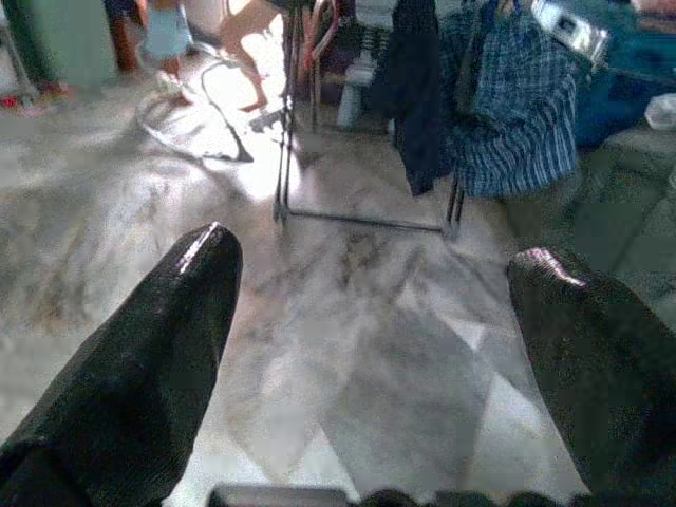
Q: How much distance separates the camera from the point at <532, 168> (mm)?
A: 801
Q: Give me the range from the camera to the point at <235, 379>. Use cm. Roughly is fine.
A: 93
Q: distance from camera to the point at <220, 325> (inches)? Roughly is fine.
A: 3
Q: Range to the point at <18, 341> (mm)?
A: 963
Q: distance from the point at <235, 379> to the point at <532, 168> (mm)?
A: 742
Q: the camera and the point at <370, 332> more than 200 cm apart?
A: nope
